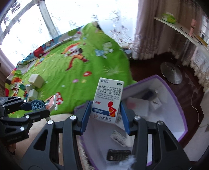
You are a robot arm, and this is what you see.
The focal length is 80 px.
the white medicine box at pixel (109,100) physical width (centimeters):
4.0
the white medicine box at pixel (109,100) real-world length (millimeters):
66
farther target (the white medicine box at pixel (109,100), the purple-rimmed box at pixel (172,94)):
purple-rimmed box
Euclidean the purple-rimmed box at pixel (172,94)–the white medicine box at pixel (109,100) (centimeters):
23.2
